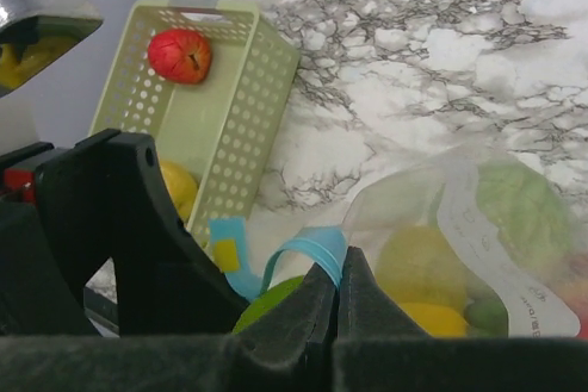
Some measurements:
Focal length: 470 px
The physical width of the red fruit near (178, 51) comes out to 7.0 centimeters.
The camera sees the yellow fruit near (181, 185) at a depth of 50.5 centimeters.
